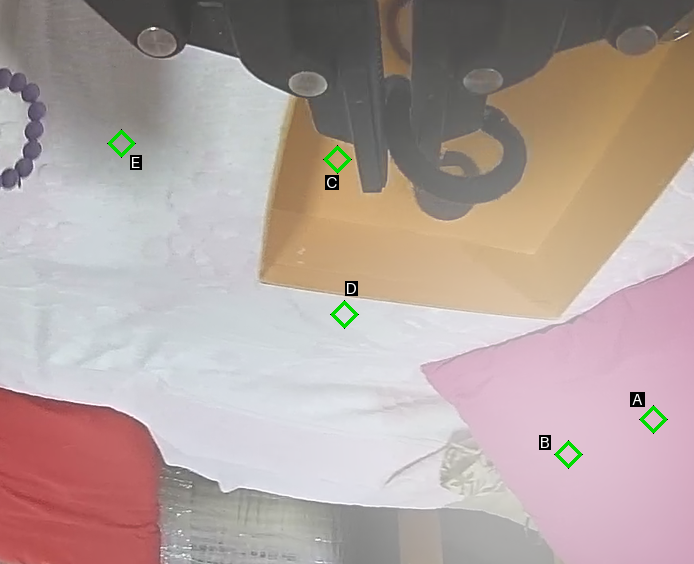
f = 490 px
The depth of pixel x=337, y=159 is 28.2 cm.
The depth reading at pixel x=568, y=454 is 42.7 cm.
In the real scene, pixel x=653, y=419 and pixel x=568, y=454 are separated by 9.8 cm, point to point.
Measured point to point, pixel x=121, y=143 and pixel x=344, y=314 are 23.9 cm apart.
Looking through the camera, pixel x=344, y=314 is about 43.2 cm away.
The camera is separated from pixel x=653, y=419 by 36.1 cm.
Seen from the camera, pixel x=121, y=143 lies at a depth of 27.8 cm.
